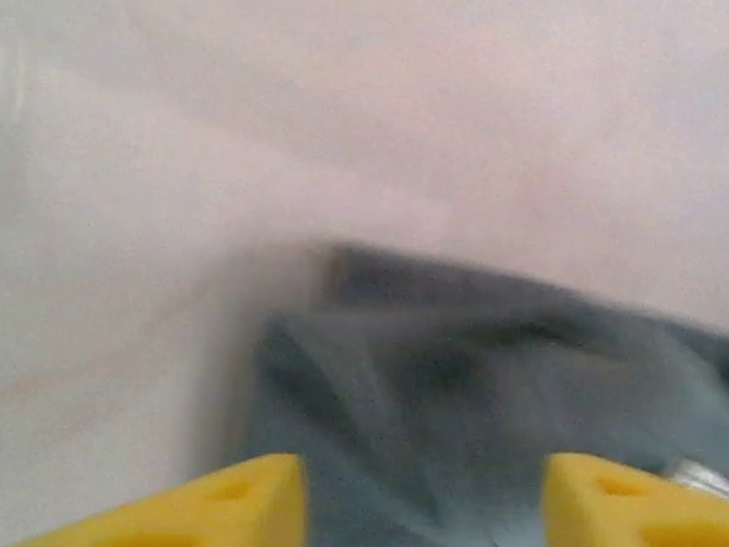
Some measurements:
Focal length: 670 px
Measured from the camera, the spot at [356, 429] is 145 millimeters away.
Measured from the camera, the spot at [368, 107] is 157 millimeters away.
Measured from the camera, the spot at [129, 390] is 138 millimeters away.
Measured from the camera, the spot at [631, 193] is 212 millimeters away.
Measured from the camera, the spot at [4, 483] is 129 millimeters away.
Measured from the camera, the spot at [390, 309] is 165 millimeters away.
